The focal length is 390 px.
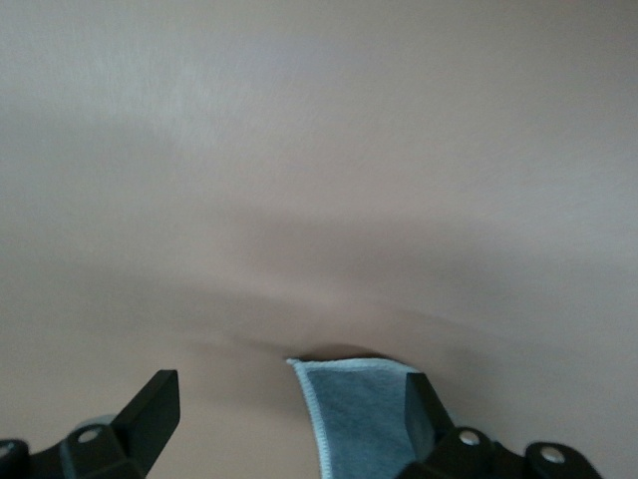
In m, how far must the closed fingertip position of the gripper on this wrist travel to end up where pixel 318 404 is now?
0.06

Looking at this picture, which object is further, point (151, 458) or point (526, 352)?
point (526, 352)

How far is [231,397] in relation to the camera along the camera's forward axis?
21.9cm

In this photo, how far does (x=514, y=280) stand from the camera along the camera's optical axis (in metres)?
0.20

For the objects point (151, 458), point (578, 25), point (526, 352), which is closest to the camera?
point (151, 458)

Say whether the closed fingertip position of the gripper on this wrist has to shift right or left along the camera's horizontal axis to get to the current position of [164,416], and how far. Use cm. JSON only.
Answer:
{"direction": "left", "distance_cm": 4.5}

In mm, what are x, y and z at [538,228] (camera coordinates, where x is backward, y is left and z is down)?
(-200, -113, -7)

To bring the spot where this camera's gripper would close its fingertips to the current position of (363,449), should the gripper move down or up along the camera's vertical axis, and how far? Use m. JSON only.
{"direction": "down", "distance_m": 0.058}

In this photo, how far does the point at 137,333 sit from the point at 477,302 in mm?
188

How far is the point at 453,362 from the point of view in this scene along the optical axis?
213 mm

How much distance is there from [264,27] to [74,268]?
16.1 centimetres

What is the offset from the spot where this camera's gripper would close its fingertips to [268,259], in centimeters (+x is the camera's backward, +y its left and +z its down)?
(-4.2, 1.7, -5.0)

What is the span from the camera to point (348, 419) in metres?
0.21

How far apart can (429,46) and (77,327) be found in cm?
23.9

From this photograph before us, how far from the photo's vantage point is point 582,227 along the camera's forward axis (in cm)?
19.9

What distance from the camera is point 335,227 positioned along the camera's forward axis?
202 mm

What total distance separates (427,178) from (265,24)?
109 millimetres

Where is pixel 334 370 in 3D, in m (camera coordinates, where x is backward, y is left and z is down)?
(-0.210, -0.007, 0.071)

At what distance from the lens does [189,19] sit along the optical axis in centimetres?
18.6

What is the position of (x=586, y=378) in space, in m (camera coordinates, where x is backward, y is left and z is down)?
(-0.214, -0.148, 0.077)

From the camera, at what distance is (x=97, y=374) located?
219 millimetres

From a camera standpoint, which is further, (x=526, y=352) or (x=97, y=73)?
(x=526, y=352)

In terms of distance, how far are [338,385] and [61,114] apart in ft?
0.67

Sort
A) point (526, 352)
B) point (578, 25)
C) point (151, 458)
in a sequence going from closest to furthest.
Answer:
point (151, 458) → point (578, 25) → point (526, 352)

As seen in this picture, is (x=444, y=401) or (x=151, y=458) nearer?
(x=151, y=458)

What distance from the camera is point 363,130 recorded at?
193 mm

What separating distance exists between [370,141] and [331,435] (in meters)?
0.16
